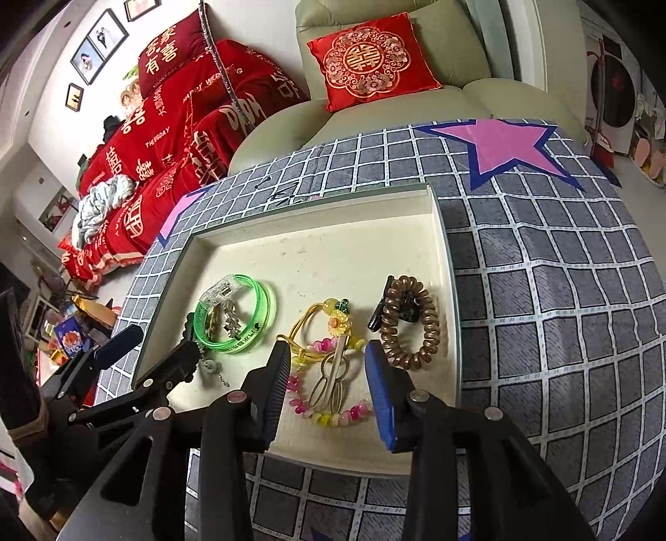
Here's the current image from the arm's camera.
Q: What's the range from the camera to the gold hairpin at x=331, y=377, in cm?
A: The depth is 16.5 centimetres.
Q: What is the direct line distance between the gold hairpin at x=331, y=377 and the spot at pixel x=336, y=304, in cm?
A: My estimate is 5.3 centimetres.
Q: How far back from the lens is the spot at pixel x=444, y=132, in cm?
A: Somewhere near 28.2 centimetres.
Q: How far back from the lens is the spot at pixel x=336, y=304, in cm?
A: About 18.6 centimetres.
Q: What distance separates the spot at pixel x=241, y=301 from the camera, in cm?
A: About 24.4 centimetres from the camera.
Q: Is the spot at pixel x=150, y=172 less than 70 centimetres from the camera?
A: no
